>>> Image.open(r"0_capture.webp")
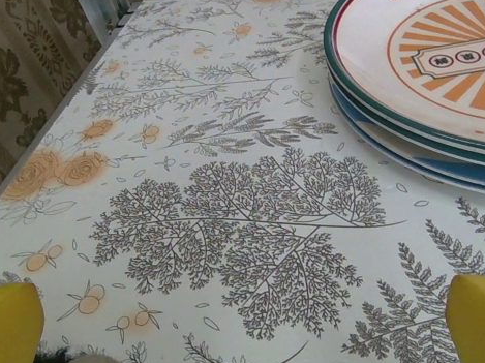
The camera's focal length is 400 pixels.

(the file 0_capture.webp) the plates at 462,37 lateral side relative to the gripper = right
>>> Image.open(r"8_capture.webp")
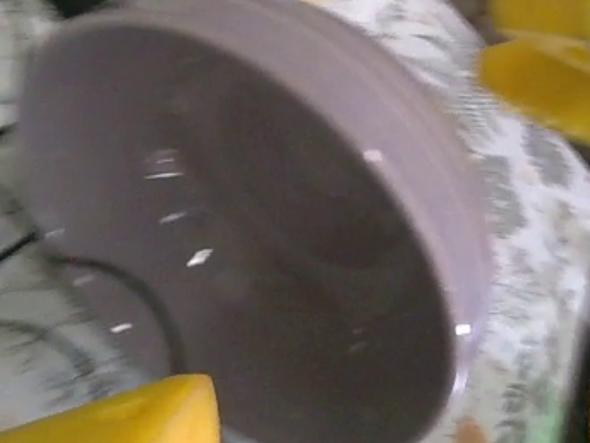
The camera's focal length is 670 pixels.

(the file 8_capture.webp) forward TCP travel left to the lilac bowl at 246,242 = 13.7 cm
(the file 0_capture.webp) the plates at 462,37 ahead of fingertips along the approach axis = 17.2 cm
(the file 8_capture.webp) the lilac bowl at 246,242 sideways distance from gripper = left: 5.4 cm
